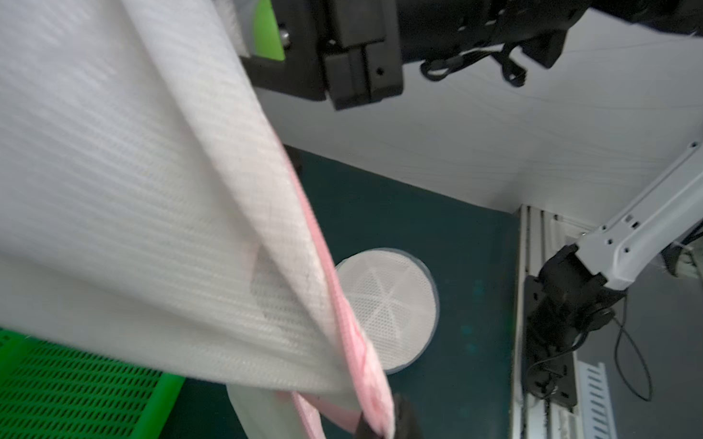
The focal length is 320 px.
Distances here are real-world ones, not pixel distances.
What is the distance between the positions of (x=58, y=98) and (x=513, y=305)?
55.1 centimetres

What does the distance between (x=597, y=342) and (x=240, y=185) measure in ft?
1.893

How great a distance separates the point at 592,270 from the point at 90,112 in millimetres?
439

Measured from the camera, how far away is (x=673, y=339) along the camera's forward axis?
45.2 cm

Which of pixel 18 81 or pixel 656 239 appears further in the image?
pixel 656 239

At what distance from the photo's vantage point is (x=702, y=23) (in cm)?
15.1

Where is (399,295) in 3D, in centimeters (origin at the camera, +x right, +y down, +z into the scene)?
(6.6, 9.5, 42.1)

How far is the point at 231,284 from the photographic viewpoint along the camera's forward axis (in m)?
0.088

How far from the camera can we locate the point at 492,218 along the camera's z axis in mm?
646

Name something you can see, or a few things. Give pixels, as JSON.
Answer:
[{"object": "round flat mesh bag", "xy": [393, 300]}]

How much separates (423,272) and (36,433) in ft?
1.464

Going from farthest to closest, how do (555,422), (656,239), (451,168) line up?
(451,168) → (555,422) → (656,239)

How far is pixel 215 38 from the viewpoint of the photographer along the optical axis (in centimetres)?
7.6

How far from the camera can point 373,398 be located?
0.246ft

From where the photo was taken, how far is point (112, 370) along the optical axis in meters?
0.402

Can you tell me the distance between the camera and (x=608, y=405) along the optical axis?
0.382 metres

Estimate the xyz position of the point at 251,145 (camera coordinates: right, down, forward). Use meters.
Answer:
(-0.021, -0.015, 0.075)

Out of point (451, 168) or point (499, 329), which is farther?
point (451, 168)
